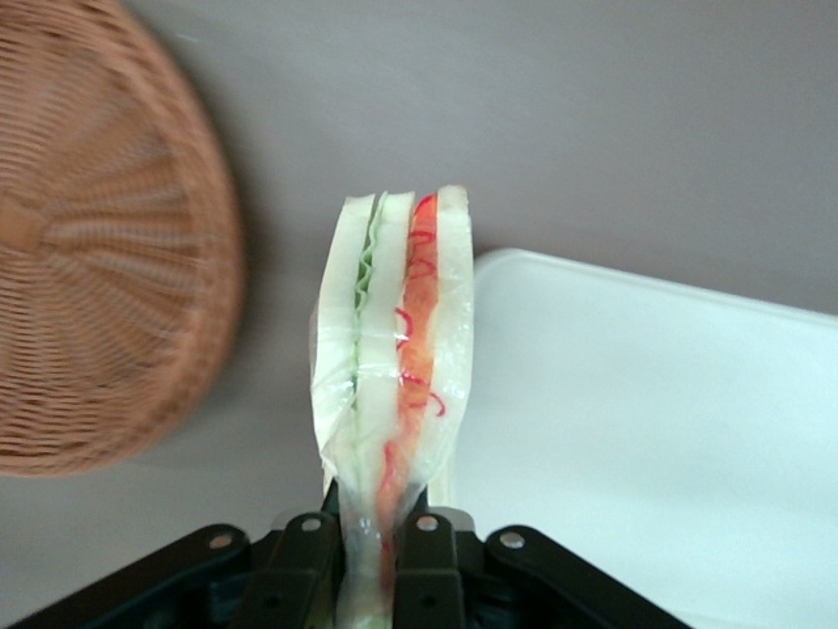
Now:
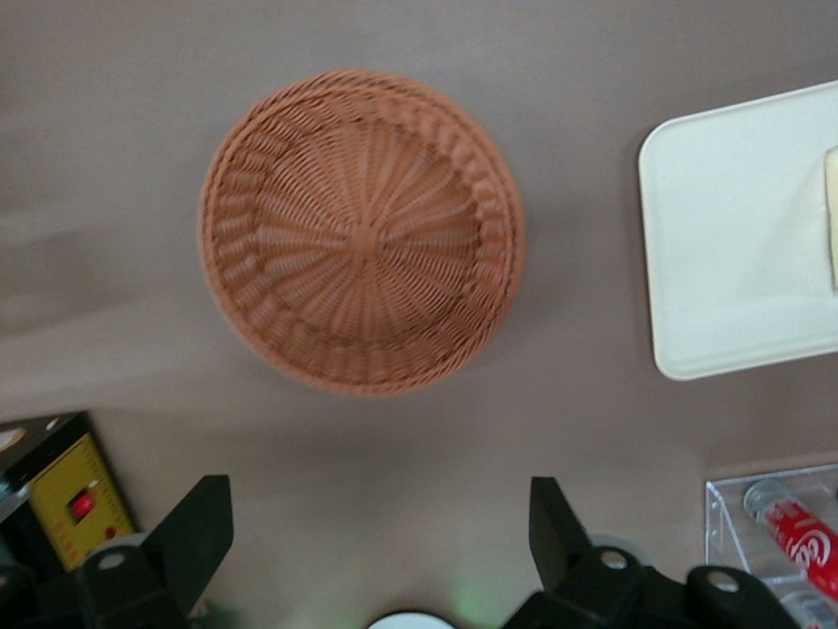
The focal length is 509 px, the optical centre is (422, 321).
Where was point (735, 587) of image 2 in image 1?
on the gripper
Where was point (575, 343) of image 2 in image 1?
[300, 491]
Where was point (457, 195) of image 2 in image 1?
[180, 221]
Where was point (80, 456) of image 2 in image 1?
out of view
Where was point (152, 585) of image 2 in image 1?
on the gripper
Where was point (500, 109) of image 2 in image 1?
[293, 126]
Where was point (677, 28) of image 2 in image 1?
[576, 131]
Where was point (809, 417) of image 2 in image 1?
out of view
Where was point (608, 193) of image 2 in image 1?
hidden
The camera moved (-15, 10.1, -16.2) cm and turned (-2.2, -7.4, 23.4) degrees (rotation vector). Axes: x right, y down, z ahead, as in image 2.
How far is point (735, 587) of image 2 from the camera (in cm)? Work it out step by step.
Match in image 1: it moves with the camera, so can't triangulate
Depth by eye ≈ 9.2 cm
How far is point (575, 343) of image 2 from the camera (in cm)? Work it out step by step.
Match in image 1: (300, 491)
Lens distortion: small
Corrected for the turn = (300, 491) rotated by (2.2, 7.4, -23.4) degrees = (438, 488)
Disparity in y = 488 - 343 = 145 px
Pixels from centre = 488 - 321 = 167 px
Depth = (focal length × move down - pixels from centre × move ahead) / disparity = (509 × 10.1 - 167 × (-16.2)) / 145 = (5140.9 - (-2705.4)) / 145 = 7846.3 / 145 = 54.1 cm
